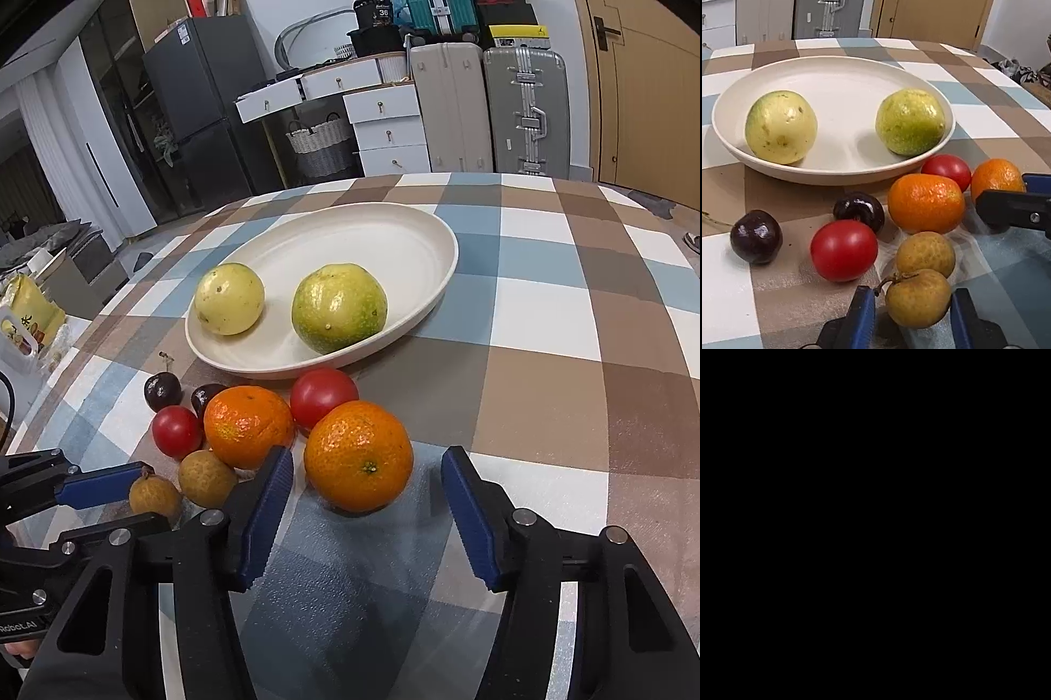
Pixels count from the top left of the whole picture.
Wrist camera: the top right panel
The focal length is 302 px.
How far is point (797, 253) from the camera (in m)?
0.175
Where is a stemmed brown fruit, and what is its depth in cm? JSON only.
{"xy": [917, 297], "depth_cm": 12.8}
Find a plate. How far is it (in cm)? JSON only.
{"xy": [832, 175], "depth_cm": 18.4}
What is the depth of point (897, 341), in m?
0.152
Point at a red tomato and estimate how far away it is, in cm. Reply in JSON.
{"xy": [844, 250], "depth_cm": 15.2}
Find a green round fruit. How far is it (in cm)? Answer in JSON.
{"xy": [910, 122], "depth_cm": 21.8}
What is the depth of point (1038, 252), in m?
0.218
